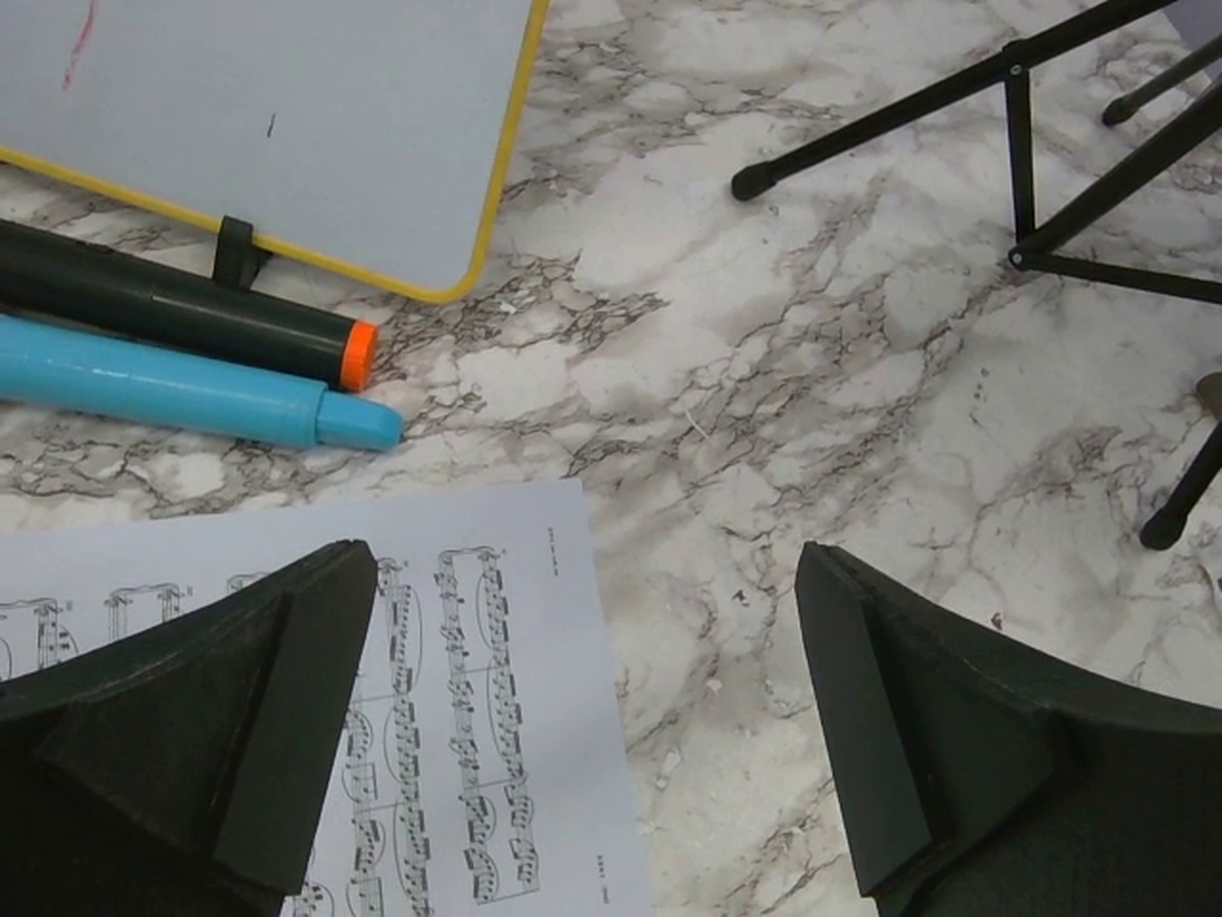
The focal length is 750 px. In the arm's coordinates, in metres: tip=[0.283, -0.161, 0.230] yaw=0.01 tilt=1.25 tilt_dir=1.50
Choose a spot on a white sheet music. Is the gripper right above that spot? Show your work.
White sheet music: at (482, 791)
Going straight down, the gripper lands at: (495, 670)
Gap right in the image ≈ -0.004 m
Gap up in the image ≈ -0.052 m
Image right, in the arm's axes = (cos(yaw), sin(yaw)) = (cos(0.01), sin(0.01)) = (1.000, 0.010)
Image up, in the arm's axes = (-sin(yaw), cos(yaw)) = (-0.010, 1.000)
Move = gap right × image right + gap up × image up = -0.004 × (1.000, 0.010) + (-0.052) × (-0.010, 1.000) = (-0.003, -0.052) m
New position = tip + move = (0.283, -0.161) + (-0.003, -0.052) = (0.280, -0.213) m
Distance to move = √((-0.003)² + (-0.052)²) = 0.052 m
Lined up (within 0.02 m)? 0.052 ≥ 0.02, so no
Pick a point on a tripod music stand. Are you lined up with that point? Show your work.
Tripod music stand: at (1037, 239)
Going straight down, the gripper lands at: (495, 670)
Gap right in the image ≈ 0.317 m
Gap up in the image ≈ 0.265 m
Image right, in the arm's axes = (cos(yaw), sin(yaw)) = (cos(0.01), sin(0.01)) = (1.000, 0.010)
Image up, in the arm's axes = (-sin(yaw), cos(yaw)) = (-0.010, 1.000)
Move = gap right × image right + gap up × image up = 0.317 × (1.000, 0.010) + 0.265 × (-0.010, 1.000) = (0.314, 0.268) m
New position = tip + move = (0.283, -0.161) + (0.314, 0.268) = (0.597, 0.107) m
Distance to move = √(0.314² + 0.268²) = 0.413 m
Lined up (within 0.02 m)? 0.413 ≥ 0.02, so no
